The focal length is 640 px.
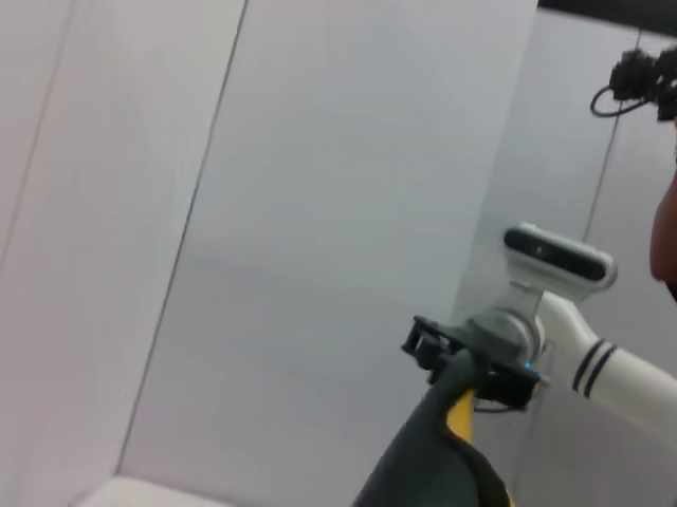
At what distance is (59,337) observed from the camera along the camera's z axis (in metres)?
0.633

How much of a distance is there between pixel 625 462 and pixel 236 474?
943mm

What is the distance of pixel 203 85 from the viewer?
831mm

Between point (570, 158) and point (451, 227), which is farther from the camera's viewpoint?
point (570, 158)

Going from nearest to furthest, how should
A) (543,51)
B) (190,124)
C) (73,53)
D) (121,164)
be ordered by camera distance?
1. (73,53)
2. (121,164)
3. (190,124)
4. (543,51)

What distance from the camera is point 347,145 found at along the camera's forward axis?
0.889 m

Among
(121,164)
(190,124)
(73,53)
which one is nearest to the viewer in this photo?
(73,53)

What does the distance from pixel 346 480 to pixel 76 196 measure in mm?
534

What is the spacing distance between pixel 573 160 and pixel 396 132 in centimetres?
67.8

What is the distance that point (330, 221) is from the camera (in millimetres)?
889

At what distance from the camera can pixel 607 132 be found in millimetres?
1408

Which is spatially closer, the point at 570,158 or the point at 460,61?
the point at 460,61

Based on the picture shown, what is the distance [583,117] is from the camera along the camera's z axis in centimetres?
140.6

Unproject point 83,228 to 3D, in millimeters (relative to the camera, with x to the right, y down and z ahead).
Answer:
(-238, -27, 623)

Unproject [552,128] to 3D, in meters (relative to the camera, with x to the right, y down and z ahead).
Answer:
(0.478, -0.278, 1.405)

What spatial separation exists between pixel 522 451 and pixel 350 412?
2.289ft

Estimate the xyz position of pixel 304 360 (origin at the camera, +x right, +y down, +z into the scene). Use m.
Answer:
(-0.038, 0.145, 0.891)

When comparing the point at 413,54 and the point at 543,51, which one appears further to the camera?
the point at 543,51

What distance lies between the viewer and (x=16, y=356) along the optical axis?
0.563 m

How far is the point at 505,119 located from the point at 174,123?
442 mm

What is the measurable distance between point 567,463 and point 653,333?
1.112 feet

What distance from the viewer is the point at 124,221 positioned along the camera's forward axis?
708 millimetres

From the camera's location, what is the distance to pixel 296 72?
2.927 ft
